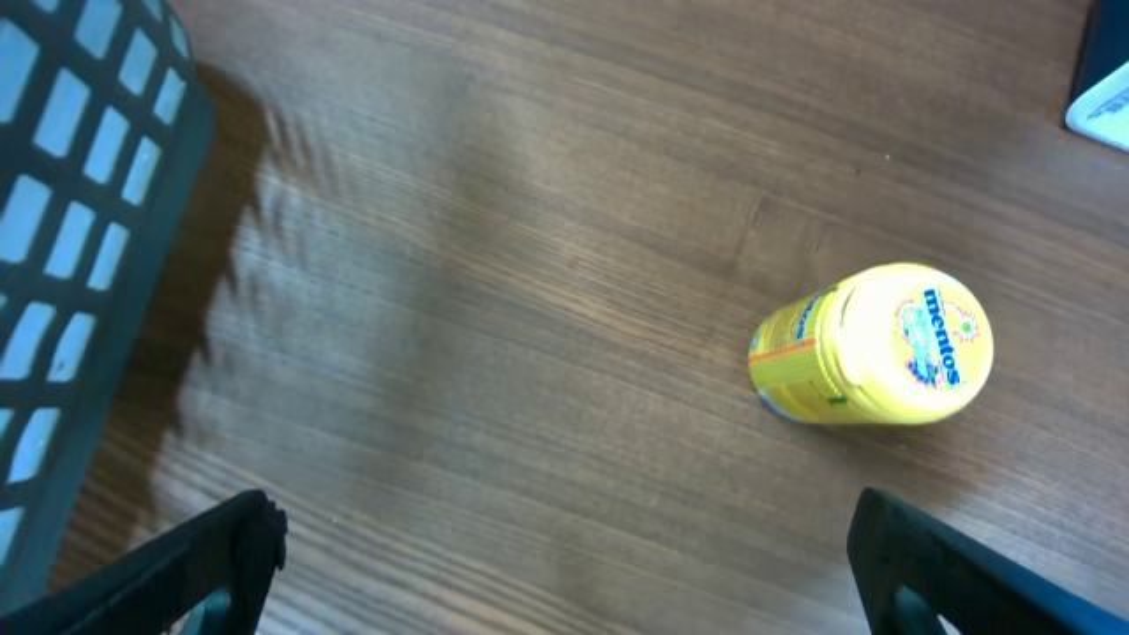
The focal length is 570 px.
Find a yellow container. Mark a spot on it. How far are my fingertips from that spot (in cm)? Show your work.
Where the fingertips would meet: at (559, 521), depth ≈ 9.5 cm
Yellow container: at (872, 353), depth ≈ 18.9 cm
Ahead = object depth - fingertip depth = 18.9 - 9.5 = 9.4 cm
Right of the fingertips ≈ 10.3 cm
Down from the fingertips ≈ -2.2 cm
Straight-line distance = sqrt(ahead^2 + right^2 + down^2) = sqrt(9.4^2 + 10.3^2 + (-2.2)^2) = 14.1 cm
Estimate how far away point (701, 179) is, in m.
0.299
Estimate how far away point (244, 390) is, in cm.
26.3
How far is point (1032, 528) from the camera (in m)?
0.278
